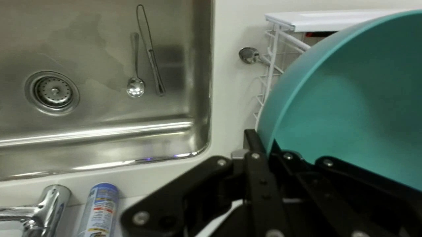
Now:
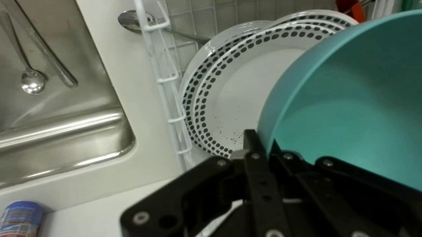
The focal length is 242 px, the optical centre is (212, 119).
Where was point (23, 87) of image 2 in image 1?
[129, 90]
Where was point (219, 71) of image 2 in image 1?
hidden
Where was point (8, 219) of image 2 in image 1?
[99, 196]
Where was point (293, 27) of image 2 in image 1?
hidden
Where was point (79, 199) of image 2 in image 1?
[149, 189]
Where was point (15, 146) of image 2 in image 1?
[103, 137]
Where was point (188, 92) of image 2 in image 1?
hidden
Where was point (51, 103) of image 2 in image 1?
[140, 106]
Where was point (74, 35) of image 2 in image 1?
[177, 57]
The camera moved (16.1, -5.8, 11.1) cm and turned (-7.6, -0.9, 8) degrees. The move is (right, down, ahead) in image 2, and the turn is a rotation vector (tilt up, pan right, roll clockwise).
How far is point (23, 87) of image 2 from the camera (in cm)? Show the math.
Match in image 1: (129, 90)
Lens distortion: small
Without the rotation = (129, 90) rotated by (7.6, 0.9, -8) degrees = (126, 69)
Parallax in x = 126 - 23 = 103 px
Pixels from centre = 126 - 212 = -86 px
Depth = (focal length × move right - pixels from centre × move ahead) / parallax = (242 × 16.1 - (-86) × 11.1) / 103 = (3896.2 - (-954.6)) / 103 = 4850.8 / 103 = 47.1 cm
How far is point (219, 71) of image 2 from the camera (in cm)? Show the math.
Match in image 1: hidden, so can't triangulate
Estimated depth ≈ 31.8 cm
